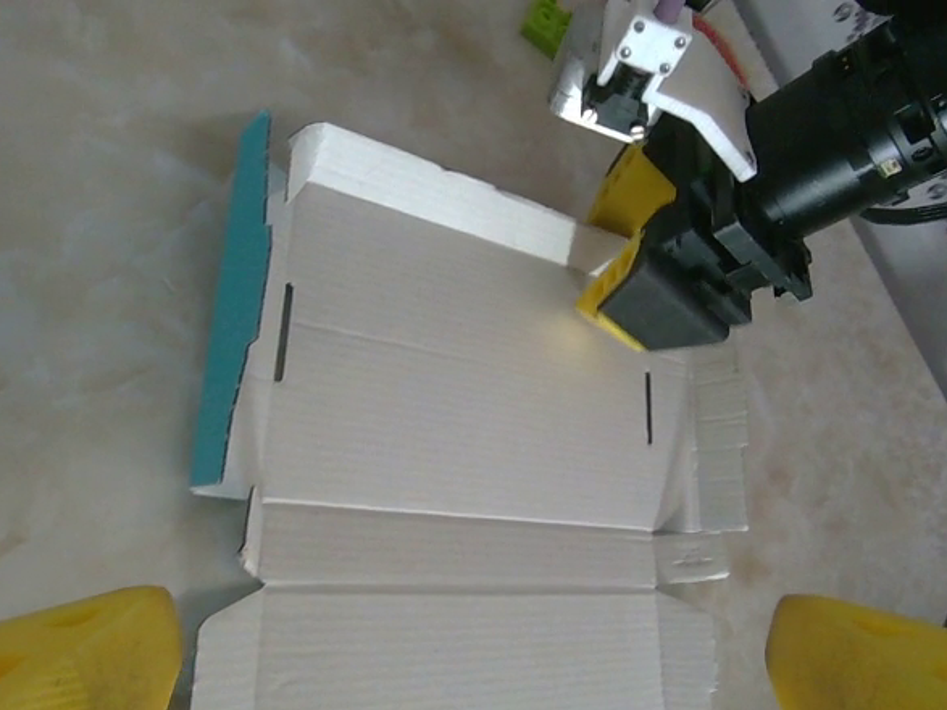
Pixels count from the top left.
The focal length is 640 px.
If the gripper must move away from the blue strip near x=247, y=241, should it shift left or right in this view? right
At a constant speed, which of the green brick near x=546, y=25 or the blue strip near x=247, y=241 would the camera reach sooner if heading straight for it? the blue strip
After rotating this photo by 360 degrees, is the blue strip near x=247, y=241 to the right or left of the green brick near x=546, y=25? left
